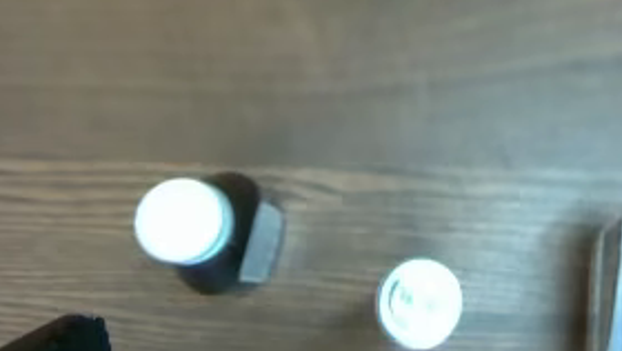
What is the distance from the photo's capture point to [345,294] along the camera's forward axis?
37.2 centimetres

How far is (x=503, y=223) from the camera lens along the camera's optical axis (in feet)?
1.20

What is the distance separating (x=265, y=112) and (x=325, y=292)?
0.326 feet

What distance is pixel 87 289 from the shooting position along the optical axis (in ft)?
1.29

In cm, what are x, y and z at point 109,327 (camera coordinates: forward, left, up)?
(38.7, 9.5, -7.3)

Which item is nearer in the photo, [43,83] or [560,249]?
[560,249]

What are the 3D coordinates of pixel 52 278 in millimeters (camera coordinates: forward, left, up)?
(396, 125, -50)

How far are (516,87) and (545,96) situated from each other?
16mm

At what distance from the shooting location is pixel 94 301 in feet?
1.28

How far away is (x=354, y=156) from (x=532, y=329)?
0.13 m

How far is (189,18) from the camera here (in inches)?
16.16

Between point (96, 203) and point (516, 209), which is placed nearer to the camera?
point (516, 209)

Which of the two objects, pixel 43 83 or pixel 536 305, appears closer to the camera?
pixel 536 305

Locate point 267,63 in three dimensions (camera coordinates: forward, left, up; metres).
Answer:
(0.399, 0.022, 0.061)

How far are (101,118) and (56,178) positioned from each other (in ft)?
0.12

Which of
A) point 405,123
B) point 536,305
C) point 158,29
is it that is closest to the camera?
point 536,305

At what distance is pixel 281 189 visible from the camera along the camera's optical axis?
1.268 feet

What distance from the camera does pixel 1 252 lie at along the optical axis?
0.40 meters

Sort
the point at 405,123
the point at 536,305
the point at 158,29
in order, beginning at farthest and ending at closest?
the point at 158,29 → the point at 405,123 → the point at 536,305

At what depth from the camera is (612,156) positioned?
362 millimetres

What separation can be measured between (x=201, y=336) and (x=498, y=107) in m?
0.19

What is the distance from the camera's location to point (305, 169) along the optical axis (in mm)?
386

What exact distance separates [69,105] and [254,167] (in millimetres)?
105
